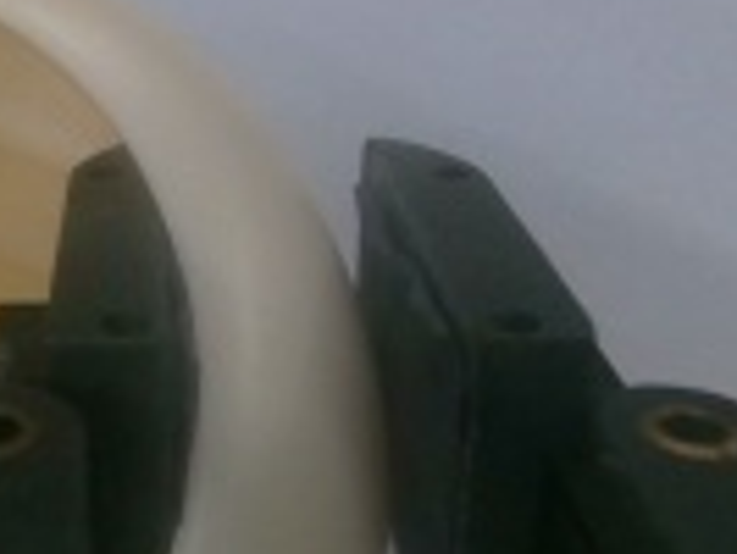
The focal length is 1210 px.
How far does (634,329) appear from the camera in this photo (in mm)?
196

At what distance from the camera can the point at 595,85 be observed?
8.56 inches

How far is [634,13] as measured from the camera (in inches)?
8.88

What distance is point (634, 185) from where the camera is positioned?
20.8cm

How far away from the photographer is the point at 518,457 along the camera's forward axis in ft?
0.247

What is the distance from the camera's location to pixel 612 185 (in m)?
0.208

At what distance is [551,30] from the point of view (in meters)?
0.222

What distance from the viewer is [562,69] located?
0.717ft

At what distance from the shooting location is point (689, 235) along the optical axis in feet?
0.673
